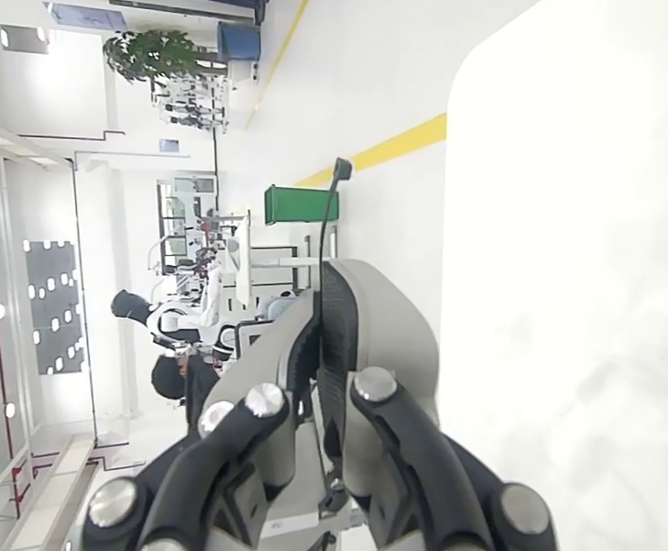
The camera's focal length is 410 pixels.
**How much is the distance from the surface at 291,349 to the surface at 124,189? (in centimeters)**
737.0 cm.

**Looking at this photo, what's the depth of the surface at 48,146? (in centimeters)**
635.4 cm.

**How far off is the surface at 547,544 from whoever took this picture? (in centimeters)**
6.4 cm.

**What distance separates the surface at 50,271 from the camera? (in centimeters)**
611.6 cm.

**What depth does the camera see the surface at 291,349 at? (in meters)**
0.104 m.

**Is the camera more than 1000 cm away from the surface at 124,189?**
No.

